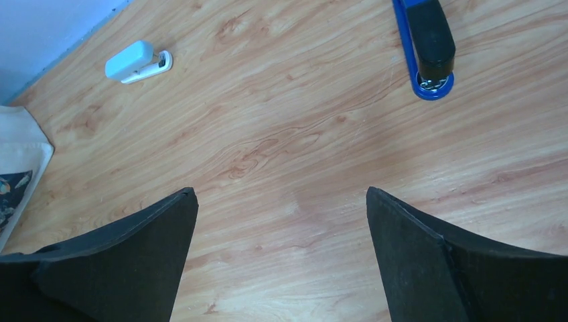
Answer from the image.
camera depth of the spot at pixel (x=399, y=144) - 29.5 cm
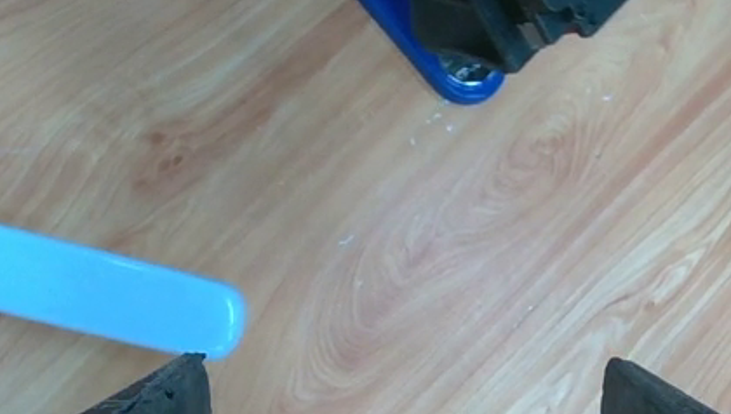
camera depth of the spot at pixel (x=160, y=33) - 30.9 cm
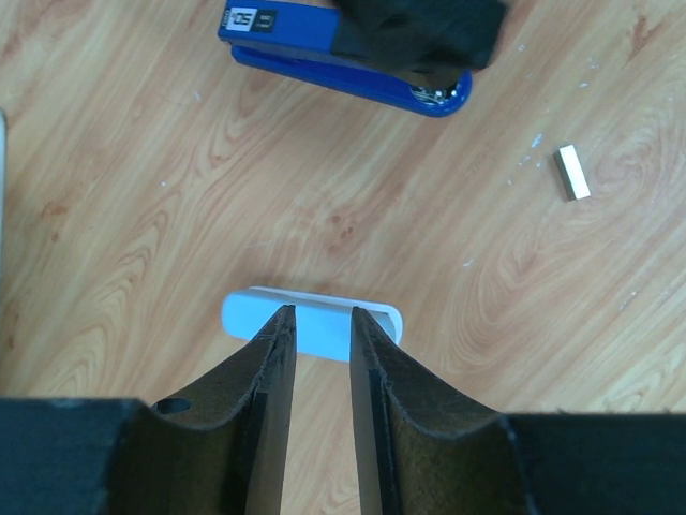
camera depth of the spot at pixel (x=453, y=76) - 23.2 cm
